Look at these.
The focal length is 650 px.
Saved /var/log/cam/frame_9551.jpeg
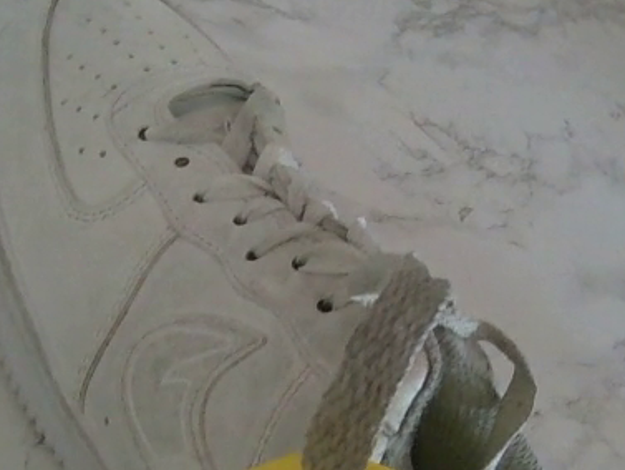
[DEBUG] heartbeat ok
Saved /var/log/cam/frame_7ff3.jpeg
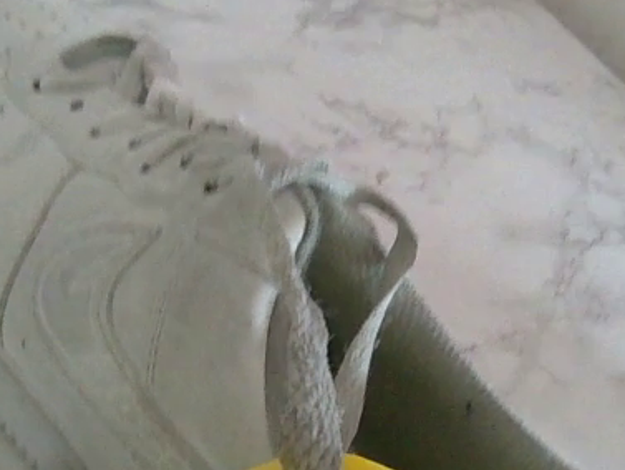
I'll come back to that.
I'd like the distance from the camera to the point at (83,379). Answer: Somewhere near 0.143 m.
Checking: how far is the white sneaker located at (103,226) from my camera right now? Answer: Its depth is about 0.155 m.
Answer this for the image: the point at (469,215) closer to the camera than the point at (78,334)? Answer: no
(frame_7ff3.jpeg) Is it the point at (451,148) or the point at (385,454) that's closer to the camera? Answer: Going with the point at (385,454).
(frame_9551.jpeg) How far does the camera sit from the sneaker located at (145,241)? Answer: Looks like 0.164 m.
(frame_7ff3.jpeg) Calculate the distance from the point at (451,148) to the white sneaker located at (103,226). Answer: It's about 0.290 m.
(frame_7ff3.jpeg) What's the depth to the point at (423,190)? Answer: Close to 0.360 m.
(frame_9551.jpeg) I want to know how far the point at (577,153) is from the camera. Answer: The camera is 0.427 m from the point at (577,153).
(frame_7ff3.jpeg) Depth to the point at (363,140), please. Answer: I'd estimate 0.366 m.
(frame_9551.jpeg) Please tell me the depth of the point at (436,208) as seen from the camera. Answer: The camera is 0.325 m from the point at (436,208).
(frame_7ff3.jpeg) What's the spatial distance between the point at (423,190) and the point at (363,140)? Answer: I get 0.043 m.
